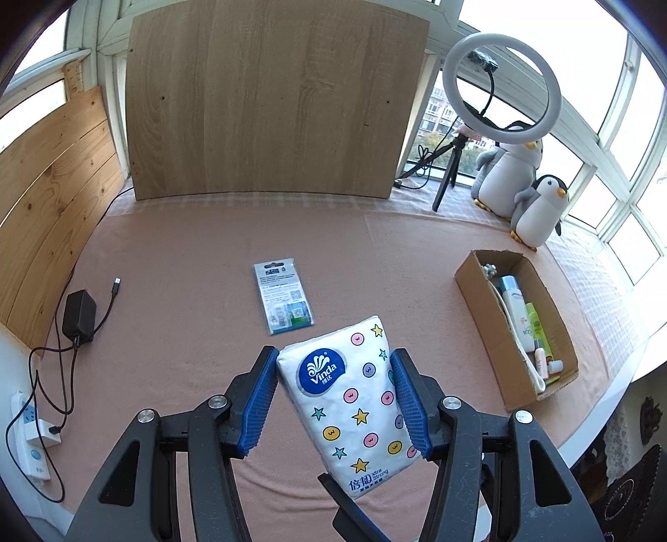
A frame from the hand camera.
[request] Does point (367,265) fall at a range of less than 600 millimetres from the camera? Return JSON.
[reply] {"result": true}
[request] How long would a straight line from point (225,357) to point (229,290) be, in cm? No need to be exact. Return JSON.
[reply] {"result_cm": 9}
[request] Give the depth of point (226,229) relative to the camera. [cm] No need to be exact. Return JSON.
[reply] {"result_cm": 39}
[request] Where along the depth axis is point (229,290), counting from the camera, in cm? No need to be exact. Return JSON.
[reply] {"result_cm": 33}
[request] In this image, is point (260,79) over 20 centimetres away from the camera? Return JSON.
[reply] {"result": true}
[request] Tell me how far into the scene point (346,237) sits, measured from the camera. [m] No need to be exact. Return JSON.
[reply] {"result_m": 0.43}
